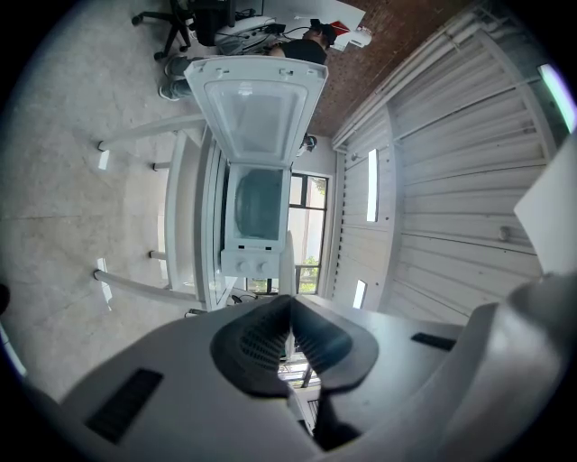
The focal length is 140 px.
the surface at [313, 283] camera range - 11.5 ft
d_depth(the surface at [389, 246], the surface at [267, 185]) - 3.6 ft
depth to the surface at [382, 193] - 6.4 ft
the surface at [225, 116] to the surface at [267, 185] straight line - 0.9 ft
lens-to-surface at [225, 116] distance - 0.7 ft
